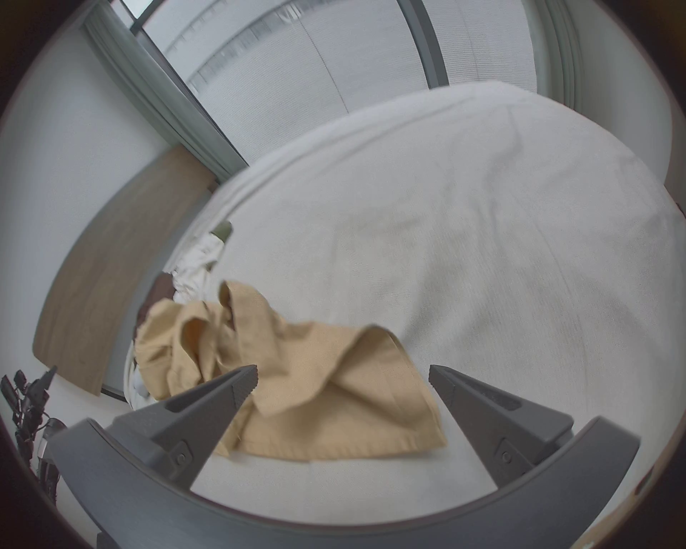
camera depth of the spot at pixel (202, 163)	1013 millimeters.
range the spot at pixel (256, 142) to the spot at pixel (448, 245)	1410 millimeters.
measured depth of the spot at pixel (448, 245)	182 millimeters.
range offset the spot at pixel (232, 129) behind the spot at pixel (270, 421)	783 millimeters.
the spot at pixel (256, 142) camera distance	1034 millimeters.
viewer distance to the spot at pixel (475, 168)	225 millimeters.
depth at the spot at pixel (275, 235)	357 millimeters.
